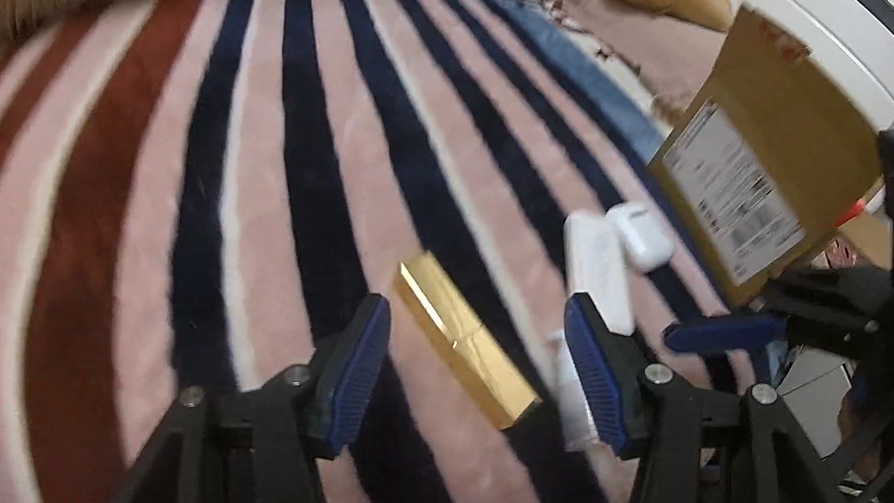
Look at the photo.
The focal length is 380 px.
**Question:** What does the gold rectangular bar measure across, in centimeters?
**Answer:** Approximately 2.4 cm.

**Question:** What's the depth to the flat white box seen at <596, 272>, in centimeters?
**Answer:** Approximately 20.5 cm.

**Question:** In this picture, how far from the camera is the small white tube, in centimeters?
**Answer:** Roughly 15.1 cm.

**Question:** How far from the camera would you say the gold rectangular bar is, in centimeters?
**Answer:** 15.8 cm from the camera.

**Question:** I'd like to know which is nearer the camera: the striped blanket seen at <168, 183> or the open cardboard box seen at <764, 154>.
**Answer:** Pretty sure it's the striped blanket.

